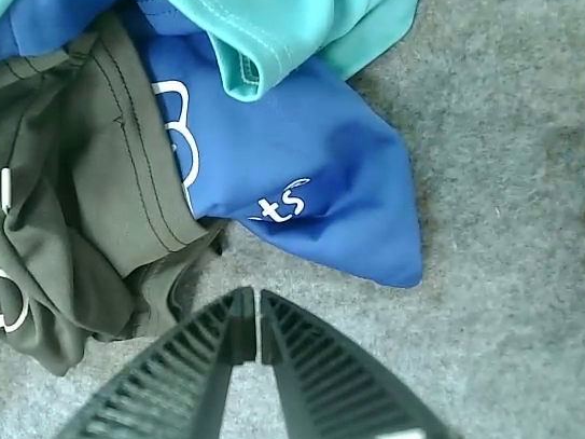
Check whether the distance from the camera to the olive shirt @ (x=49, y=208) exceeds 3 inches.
yes
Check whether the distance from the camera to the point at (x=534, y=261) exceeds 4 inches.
yes
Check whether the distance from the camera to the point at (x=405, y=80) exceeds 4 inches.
yes
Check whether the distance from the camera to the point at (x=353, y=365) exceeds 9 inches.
no
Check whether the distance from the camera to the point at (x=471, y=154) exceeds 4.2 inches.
yes
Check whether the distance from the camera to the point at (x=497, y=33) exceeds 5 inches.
yes
